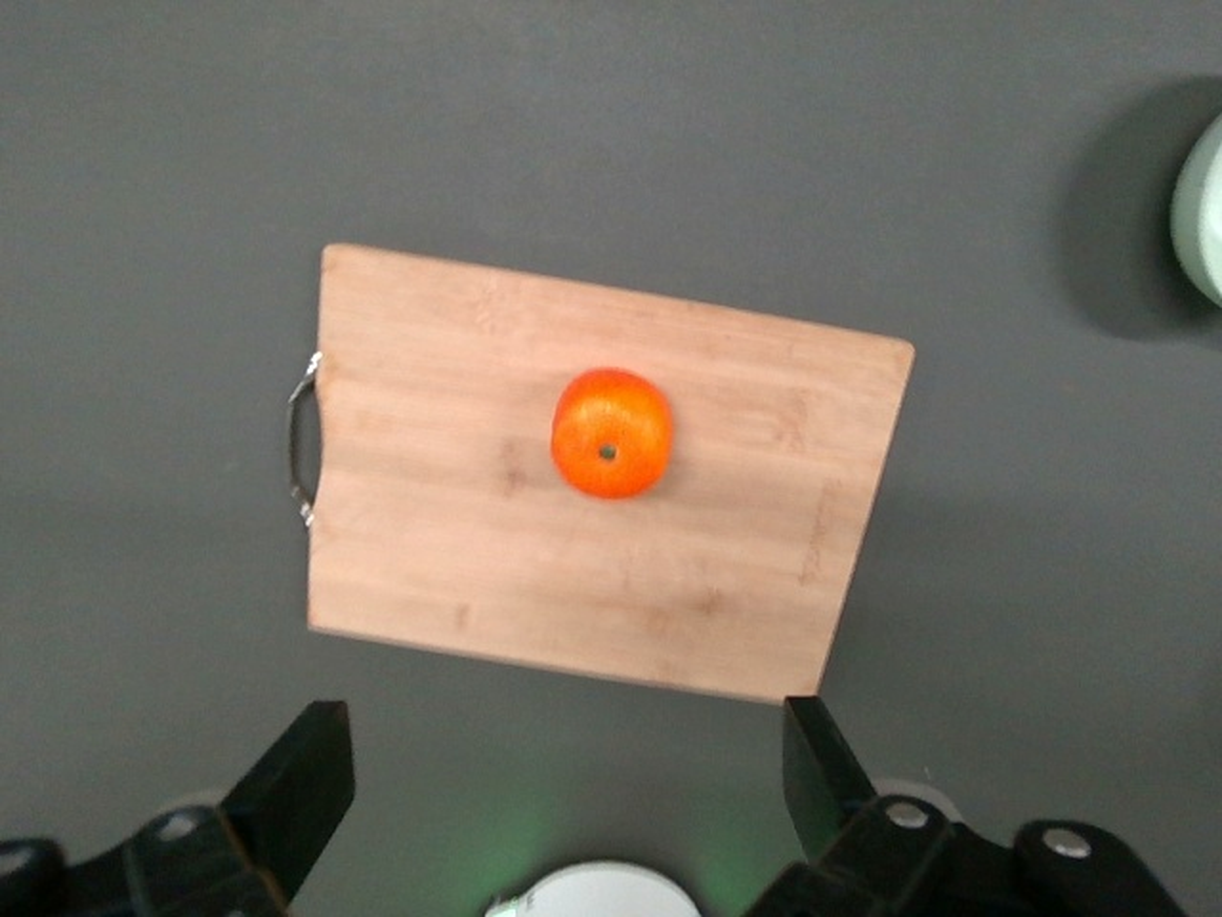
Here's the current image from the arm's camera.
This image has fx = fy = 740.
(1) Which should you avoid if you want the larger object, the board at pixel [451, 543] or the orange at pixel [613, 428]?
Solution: the orange
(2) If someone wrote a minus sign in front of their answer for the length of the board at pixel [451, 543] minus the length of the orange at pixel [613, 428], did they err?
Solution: yes
